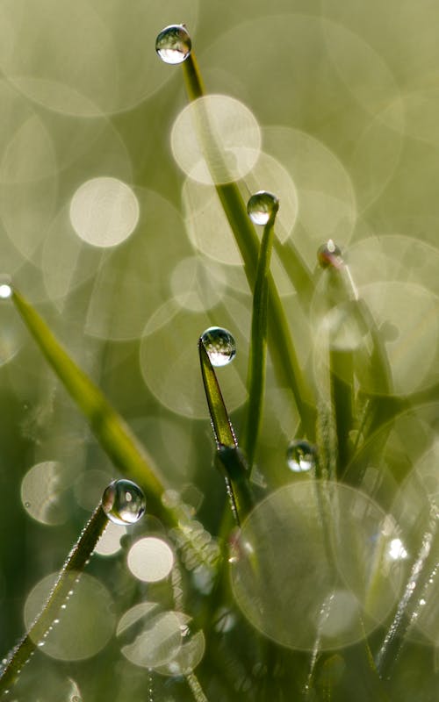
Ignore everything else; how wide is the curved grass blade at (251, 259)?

0.001m.

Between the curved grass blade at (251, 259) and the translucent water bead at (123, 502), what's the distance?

0.015m.

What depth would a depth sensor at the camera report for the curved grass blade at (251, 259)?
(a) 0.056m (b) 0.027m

a

